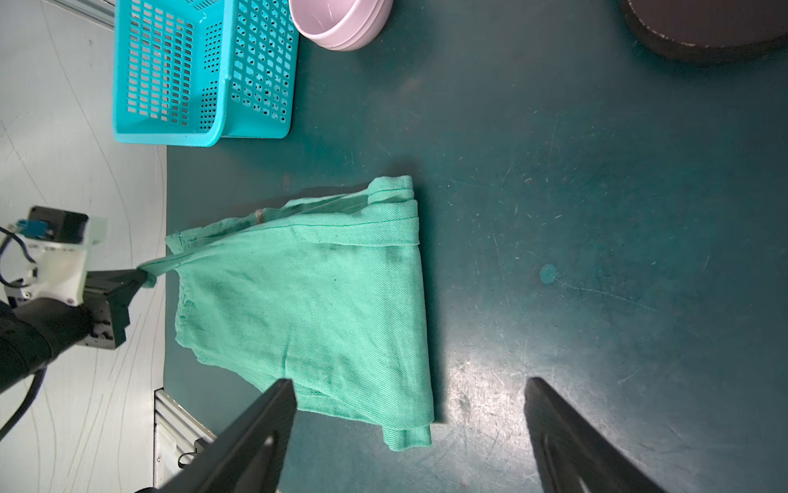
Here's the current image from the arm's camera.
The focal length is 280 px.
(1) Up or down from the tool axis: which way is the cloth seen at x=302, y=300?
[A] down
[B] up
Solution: A
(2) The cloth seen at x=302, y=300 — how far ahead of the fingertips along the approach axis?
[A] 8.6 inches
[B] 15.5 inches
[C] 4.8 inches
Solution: A
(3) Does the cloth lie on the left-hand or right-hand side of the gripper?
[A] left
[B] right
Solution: A
